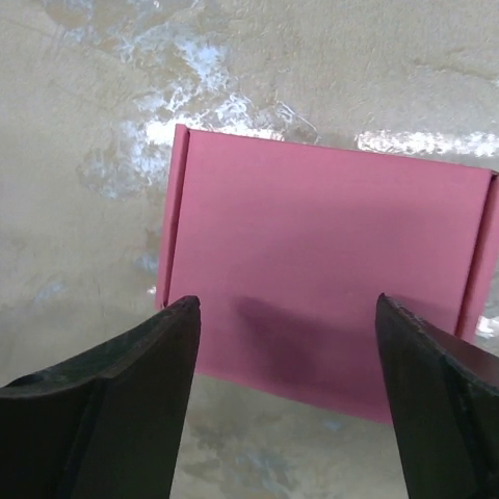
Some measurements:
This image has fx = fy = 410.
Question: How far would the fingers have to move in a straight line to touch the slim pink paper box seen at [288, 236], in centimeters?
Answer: 2.8 cm

